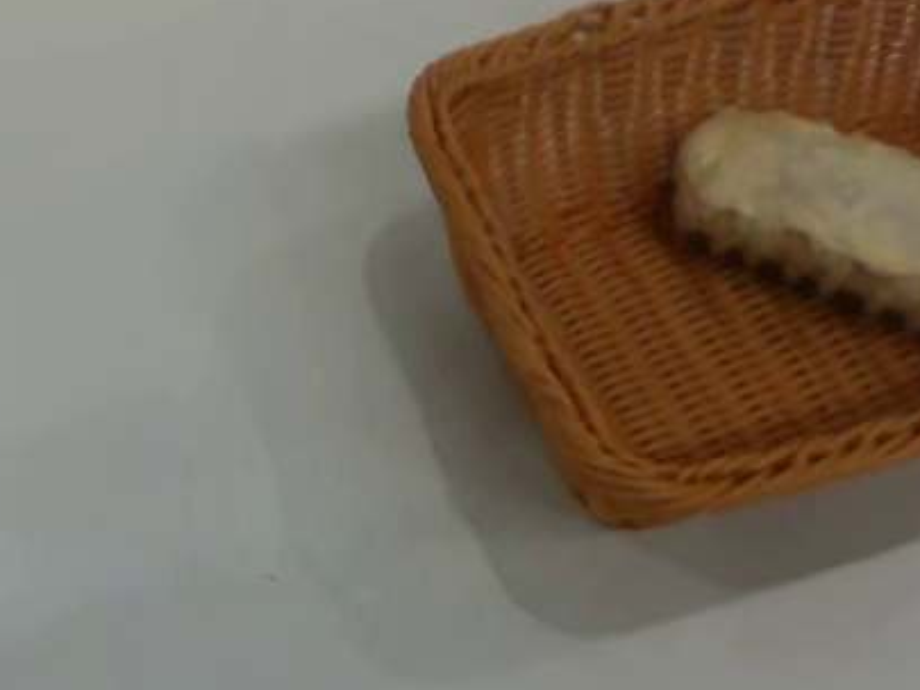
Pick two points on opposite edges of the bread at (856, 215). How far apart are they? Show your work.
Actual size: about 6.2 cm
Edge pixels: (828, 295), (883, 143)
Apparent size = sqrt((883 - 828)^2 + (295 - 143)^2) = 162 px
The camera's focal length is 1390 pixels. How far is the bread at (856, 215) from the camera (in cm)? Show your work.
Depth = focal length * actual size / apparent size = 1390 * 6.2 / 162 = 53.2 cm
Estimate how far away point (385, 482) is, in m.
0.525
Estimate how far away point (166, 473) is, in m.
0.522
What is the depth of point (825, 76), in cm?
57.0
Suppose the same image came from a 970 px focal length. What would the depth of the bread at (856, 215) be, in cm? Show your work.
Depth = focal length * actual size / apparent size = 970 * 6.2 / 162 = 37.1 cm
